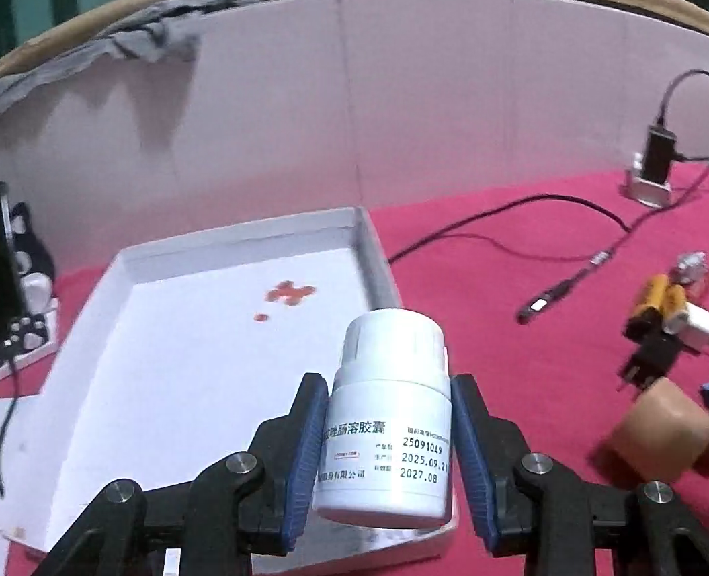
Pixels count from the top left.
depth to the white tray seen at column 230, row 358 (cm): 29.6
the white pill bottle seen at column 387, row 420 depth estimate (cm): 9.5
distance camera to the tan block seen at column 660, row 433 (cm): 15.9
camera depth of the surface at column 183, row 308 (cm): 35.5
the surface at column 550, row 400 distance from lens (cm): 23.7
